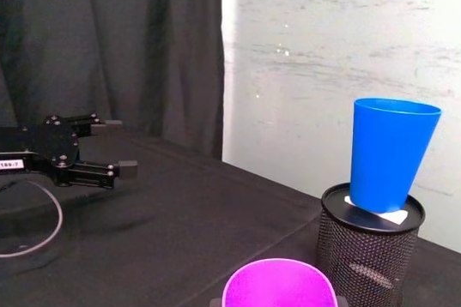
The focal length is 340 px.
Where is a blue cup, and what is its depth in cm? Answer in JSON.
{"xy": [393, 129], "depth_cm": 23.3}
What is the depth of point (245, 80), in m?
0.923
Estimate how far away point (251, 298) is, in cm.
16.8
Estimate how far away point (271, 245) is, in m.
0.397
